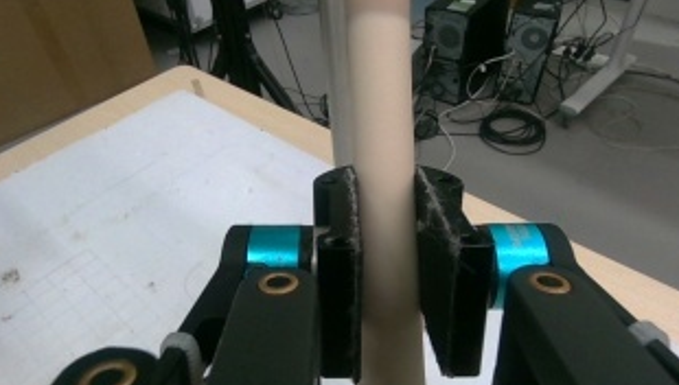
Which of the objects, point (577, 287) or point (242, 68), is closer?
point (577, 287)

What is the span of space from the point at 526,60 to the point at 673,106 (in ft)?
1.832

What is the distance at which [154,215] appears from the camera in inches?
21.27

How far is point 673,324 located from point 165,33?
2.406 meters

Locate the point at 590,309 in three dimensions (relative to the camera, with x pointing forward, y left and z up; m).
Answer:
(0.063, -0.033, -0.015)

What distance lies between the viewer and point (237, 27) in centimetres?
146.9

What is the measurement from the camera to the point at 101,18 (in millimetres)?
1769

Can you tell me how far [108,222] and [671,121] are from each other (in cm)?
179.6

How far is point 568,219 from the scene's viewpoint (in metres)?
1.335

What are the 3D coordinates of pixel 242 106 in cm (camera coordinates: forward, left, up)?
(71.2, 14.6, 13.0)

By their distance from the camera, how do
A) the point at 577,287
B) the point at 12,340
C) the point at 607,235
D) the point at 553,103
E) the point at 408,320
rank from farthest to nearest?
the point at 553,103 > the point at 607,235 > the point at 12,340 > the point at 408,320 > the point at 577,287

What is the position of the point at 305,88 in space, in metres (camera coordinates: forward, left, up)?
(1.966, 0.141, 0.430)

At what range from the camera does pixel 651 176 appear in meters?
1.440

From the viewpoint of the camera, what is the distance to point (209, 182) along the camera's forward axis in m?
0.578

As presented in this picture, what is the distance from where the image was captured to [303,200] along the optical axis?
54.3 cm

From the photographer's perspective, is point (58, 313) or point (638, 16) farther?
point (638, 16)

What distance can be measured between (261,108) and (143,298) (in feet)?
1.127

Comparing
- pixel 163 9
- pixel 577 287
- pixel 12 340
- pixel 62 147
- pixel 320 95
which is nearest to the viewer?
pixel 577 287

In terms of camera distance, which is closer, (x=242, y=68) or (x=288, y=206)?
(x=288, y=206)

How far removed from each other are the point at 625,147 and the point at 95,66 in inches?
76.13

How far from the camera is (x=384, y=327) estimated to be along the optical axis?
102mm

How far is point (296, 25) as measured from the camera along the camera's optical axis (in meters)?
2.429

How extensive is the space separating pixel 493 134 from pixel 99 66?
1.515 m
